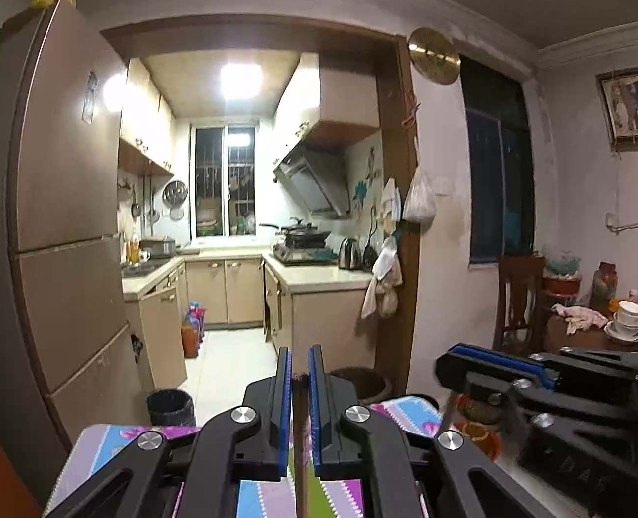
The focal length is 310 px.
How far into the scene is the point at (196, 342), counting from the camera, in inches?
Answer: 91.8
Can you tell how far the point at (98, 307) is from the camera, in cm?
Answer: 76.7
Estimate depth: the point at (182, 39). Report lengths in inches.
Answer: 43.0
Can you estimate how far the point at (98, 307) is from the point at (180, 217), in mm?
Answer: 2513
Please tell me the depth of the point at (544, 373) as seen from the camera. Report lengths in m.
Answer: 0.101
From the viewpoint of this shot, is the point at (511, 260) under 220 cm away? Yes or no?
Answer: yes
